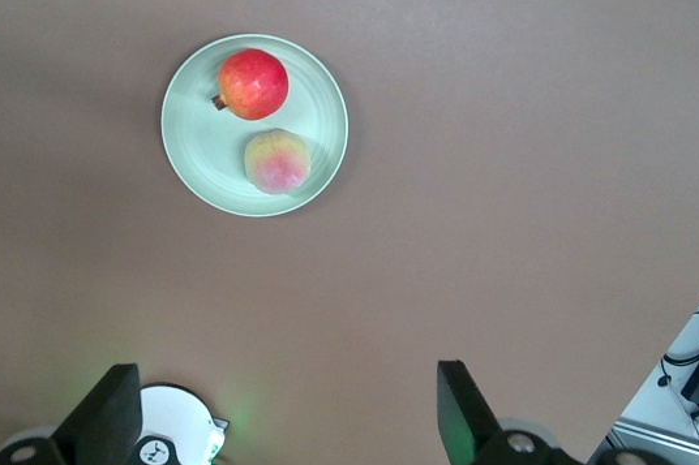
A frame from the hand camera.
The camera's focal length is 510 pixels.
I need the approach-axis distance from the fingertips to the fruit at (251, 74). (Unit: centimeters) 39.7 cm
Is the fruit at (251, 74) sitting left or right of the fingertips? left
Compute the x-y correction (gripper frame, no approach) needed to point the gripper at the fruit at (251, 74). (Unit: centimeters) 6.2 cm to the left / 13.5 cm up
